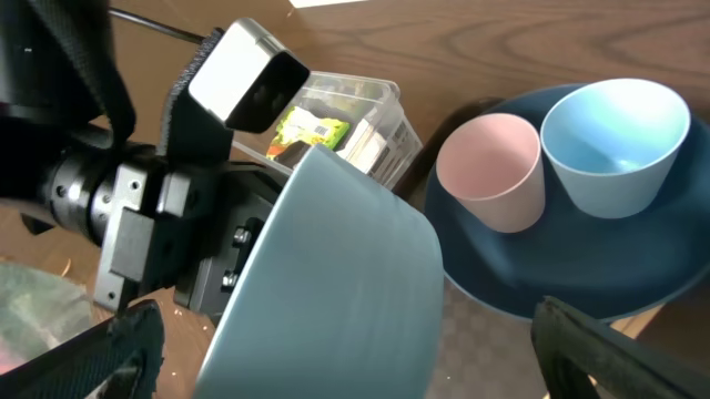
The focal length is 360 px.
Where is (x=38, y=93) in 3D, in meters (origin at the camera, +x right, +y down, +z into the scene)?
(-0.136, -0.045, 0.155)

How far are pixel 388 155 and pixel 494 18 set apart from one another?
0.26m

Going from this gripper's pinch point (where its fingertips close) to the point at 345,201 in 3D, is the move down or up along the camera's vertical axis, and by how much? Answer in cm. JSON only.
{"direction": "up", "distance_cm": 3.4}

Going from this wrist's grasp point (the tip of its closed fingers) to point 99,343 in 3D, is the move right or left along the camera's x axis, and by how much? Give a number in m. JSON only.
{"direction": "left", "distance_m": 0.049}

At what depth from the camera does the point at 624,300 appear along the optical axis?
0.757ft

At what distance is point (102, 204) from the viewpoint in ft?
0.53

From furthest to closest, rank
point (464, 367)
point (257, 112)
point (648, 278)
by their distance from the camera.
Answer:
point (464, 367) > point (648, 278) > point (257, 112)

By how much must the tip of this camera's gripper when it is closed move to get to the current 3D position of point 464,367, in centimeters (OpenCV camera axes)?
(9.0, 10.1, 19.1)

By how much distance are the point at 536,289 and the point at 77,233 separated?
302 mm

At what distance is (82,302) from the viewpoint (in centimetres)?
83.0

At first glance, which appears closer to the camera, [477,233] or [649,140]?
[649,140]

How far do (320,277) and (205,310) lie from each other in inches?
3.92

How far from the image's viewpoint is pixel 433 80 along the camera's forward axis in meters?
0.48

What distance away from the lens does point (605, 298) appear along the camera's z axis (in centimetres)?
24.3

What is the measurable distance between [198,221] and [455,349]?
0.24m

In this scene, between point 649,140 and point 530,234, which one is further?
point 530,234

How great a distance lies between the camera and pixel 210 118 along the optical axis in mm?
161

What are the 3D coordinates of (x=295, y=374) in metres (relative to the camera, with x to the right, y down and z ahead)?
(-0.012, 0.037, 0.074)

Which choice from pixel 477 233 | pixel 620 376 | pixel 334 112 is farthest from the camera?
pixel 334 112

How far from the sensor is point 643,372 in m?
0.06

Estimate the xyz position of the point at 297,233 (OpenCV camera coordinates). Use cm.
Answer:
(-1.2, 0.8, 8.1)

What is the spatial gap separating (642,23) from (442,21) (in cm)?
25.6

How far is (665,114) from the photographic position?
222 millimetres

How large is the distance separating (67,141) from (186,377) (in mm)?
396

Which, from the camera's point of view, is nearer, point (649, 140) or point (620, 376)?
point (620, 376)

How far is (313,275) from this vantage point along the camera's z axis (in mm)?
80

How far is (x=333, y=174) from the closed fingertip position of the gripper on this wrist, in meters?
0.04
